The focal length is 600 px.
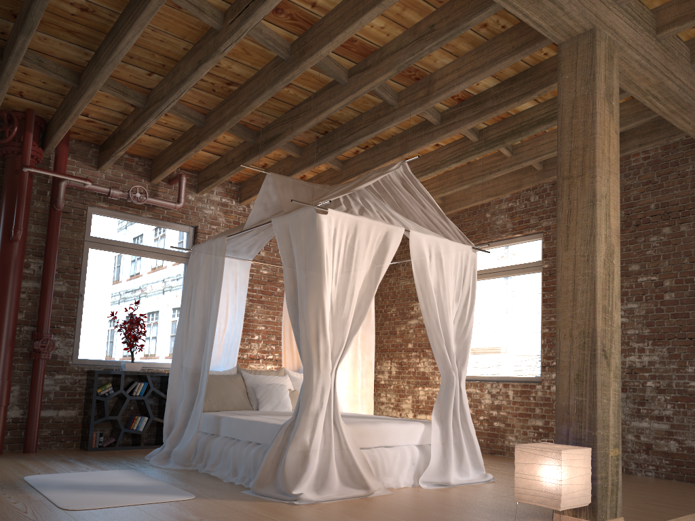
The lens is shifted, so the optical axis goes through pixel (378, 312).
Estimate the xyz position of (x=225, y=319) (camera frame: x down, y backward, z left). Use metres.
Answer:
(0.08, -6.26, 1.59)

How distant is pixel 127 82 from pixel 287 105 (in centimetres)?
146

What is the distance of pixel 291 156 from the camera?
699 centimetres

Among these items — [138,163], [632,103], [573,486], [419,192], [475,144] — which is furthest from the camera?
[138,163]

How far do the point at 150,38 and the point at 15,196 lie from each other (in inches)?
92.6

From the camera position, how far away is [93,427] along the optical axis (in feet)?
21.5

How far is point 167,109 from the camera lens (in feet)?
17.7

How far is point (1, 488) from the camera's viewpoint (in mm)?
4137

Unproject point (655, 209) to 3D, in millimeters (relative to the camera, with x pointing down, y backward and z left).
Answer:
(-1045, -6075, -2816)

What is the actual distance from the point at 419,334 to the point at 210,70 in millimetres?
4547

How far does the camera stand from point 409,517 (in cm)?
372

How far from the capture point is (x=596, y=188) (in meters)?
3.68

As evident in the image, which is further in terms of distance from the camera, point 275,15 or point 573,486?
point 275,15

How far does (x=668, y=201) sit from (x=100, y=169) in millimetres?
6094

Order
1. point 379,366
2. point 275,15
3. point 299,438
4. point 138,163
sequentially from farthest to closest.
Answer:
point 379,366, point 138,163, point 275,15, point 299,438

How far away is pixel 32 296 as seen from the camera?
626cm

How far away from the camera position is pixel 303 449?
415 centimetres

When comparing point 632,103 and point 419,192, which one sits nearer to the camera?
point 419,192

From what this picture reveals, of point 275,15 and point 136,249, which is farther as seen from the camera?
point 136,249

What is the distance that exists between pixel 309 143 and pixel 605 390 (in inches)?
175

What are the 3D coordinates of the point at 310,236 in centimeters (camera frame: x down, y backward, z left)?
(-56, -443, 50)

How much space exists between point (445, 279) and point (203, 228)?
3.72 m

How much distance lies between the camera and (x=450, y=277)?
17.2ft
